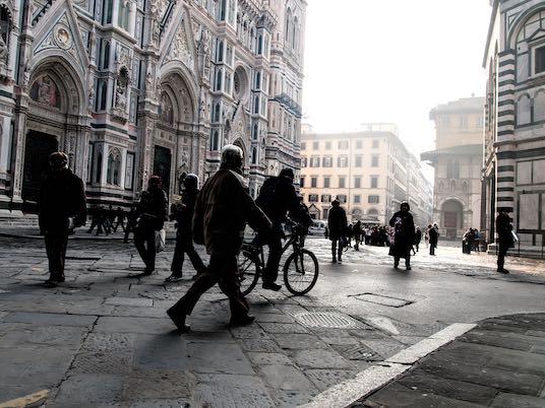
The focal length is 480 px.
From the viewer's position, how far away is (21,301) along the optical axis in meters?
5.09

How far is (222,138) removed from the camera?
33898mm

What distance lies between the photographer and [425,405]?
103 inches

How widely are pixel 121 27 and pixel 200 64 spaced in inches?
301

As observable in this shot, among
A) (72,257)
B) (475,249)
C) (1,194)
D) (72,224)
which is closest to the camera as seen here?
(72,224)

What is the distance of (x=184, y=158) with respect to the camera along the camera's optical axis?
31378mm

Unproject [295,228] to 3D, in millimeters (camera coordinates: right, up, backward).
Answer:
(327, -356, -6794)

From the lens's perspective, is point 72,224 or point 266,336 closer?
point 266,336

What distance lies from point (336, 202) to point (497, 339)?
356 inches

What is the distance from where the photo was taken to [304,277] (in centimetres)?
673

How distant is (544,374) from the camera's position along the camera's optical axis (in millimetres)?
3307

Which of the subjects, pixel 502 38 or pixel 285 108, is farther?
pixel 285 108

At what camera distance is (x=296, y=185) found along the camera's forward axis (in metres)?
46.8

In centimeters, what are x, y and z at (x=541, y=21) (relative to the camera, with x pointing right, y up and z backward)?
(1202, 816, -2128)

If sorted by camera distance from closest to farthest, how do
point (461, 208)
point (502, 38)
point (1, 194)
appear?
point (1, 194), point (502, 38), point (461, 208)

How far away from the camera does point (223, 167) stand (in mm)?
4686

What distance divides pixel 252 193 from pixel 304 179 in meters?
41.6

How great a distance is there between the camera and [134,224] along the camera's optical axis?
8.28m

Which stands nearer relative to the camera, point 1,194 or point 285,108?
point 1,194

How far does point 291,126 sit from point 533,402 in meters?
44.8

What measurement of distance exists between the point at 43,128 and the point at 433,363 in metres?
22.3

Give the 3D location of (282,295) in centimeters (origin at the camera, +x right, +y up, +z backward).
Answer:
(13, -128, -661)

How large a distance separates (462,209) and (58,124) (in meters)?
43.5
